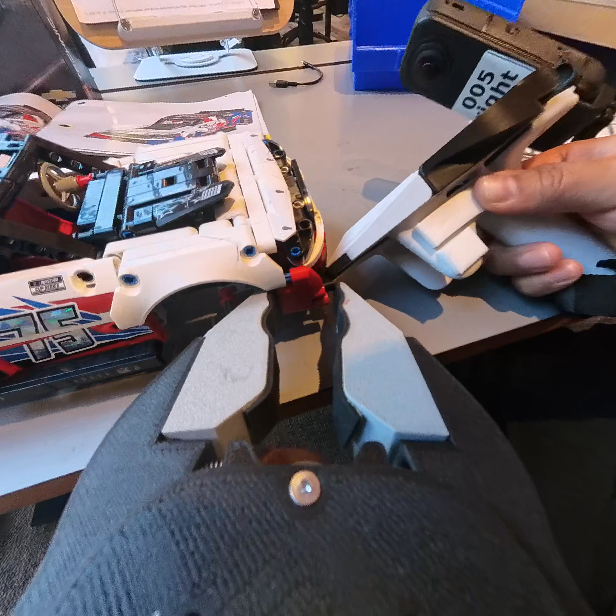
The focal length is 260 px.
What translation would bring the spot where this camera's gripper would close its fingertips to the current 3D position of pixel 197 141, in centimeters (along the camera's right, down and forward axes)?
(-6.8, -8.7, 0.7)

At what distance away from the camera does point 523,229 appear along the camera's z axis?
0.482ft

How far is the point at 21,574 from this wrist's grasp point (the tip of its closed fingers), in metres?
1.003

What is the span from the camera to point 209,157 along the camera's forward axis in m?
0.137

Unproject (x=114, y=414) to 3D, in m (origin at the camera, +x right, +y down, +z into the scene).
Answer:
(-0.101, 0.056, 0.135)

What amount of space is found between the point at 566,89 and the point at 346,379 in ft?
0.588

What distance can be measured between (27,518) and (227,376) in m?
1.017

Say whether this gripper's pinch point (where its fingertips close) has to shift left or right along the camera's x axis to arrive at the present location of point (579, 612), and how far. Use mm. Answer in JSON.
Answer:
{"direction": "right", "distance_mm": 42}

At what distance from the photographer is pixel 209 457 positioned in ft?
0.201

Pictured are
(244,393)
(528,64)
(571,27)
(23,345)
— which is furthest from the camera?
(571,27)

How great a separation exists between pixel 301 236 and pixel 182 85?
516mm

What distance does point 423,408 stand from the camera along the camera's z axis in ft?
0.226

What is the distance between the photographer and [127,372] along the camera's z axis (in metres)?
0.142

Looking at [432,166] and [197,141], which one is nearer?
[432,166]

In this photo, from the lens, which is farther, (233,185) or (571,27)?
(571,27)

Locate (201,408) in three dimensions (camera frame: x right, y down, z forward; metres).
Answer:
(-0.028, 0.027, 0.069)

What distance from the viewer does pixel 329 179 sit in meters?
0.262

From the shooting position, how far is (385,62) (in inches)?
14.42

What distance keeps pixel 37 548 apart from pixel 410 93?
1.225m

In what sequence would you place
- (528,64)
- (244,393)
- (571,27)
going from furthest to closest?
(571,27)
(528,64)
(244,393)

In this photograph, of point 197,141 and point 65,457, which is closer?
point 65,457

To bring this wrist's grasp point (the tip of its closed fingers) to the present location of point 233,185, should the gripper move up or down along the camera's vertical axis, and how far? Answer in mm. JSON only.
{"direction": "up", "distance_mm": 42}

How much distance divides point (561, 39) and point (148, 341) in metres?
0.651

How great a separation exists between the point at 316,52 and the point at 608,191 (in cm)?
66.7

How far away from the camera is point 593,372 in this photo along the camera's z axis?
0.770 feet

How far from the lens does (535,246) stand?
0.476 feet

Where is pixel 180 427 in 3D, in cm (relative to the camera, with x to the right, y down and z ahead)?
(-3.2, 3.0, 6.4)
